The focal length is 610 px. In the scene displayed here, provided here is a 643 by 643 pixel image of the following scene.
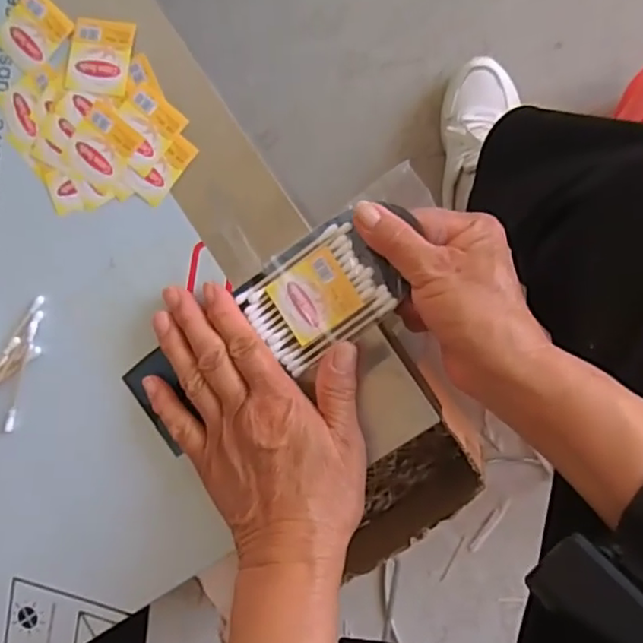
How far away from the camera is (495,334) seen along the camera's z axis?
28.6 centimetres

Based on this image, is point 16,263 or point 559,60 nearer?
point 16,263

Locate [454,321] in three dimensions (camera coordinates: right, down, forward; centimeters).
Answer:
(6.4, 0.0, 29.5)

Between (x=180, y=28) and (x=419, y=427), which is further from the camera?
(x=180, y=28)

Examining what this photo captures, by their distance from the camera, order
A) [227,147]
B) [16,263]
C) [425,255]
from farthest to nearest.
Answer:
[16,263] > [227,147] > [425,255]

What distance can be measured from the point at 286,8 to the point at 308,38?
0.175 ft

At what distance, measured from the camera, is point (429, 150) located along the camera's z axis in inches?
30.18

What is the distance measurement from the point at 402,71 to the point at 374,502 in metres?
0.549

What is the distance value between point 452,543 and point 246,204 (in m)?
0.608

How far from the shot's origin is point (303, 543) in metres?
0.301

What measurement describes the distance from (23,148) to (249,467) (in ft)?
0.788

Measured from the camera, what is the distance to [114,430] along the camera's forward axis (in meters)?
0.377

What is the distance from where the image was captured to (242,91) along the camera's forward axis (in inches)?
31.79

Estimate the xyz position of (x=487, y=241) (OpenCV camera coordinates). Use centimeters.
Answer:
(8.5, -4.1, 31.1)

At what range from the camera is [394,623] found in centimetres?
79.8

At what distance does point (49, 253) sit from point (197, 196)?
10.3 centimetres

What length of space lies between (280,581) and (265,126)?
633 millimetres

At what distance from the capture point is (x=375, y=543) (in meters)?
0.777

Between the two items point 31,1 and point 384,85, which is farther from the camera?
point 384,85

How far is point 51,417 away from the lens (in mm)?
384

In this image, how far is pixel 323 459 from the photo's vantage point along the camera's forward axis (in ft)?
1.024

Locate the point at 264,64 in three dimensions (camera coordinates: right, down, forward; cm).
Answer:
(-7.7, -34.6, 80.7)

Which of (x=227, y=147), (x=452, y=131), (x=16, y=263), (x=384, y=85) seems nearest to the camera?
(x=227, y=147)
